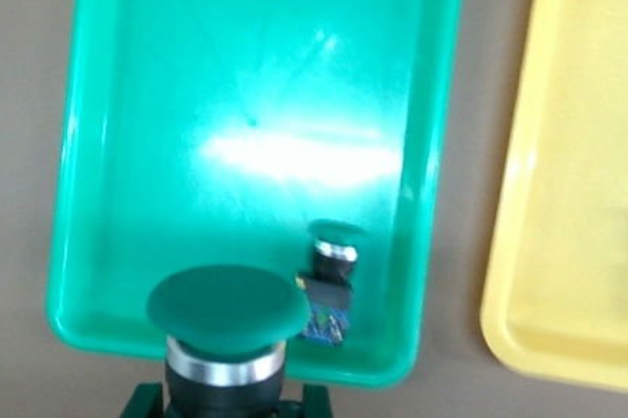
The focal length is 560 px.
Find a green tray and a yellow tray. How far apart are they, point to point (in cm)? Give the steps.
Green tray: at (265, 17), depth ≈ 38.3 cm
Yellow tray: at (618, 142), depth ≈ 37.1 cm
Difference in the image plane ≈ 25.4 cm
Depth difference = 38.3 - 37.1 = 1.2 cm
Distance = sqrt(difference in the image plane^2 + depth difference^2) = sqrt(25.4^2 + 1.2^2) = 25.4 cm
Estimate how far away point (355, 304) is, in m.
0.387
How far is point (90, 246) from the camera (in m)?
0.395
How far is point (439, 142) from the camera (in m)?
0.359
